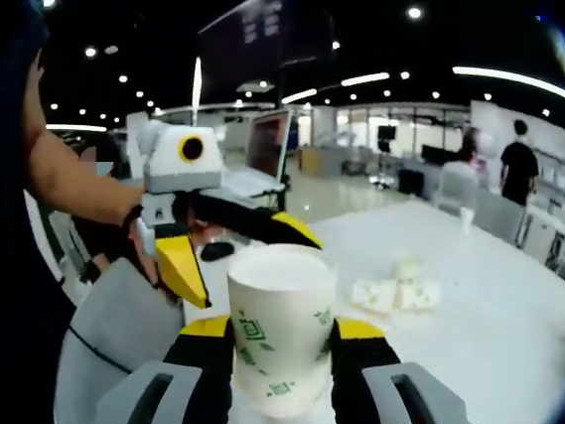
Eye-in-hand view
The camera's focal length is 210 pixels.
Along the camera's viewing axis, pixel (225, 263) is 20.3 inches out.
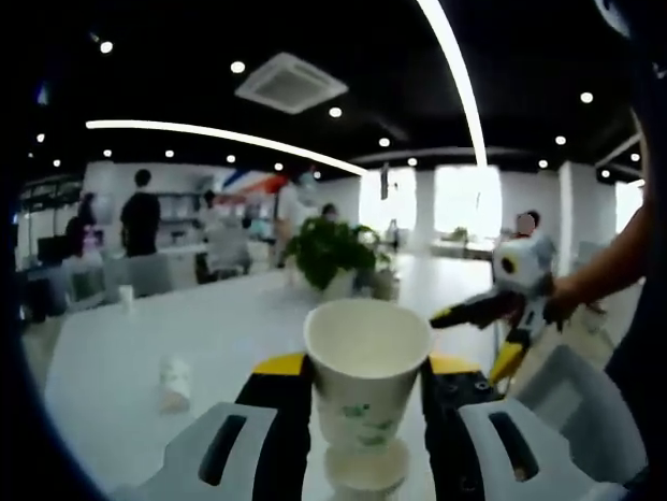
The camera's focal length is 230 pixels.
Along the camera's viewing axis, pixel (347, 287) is 33.1 inches out.
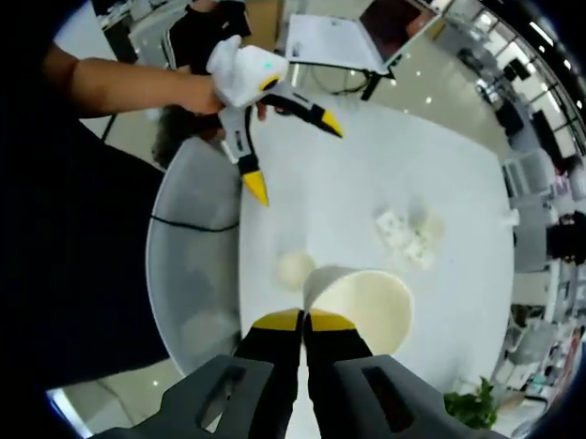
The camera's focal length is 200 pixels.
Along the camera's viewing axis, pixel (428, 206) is 18.7 inches out.
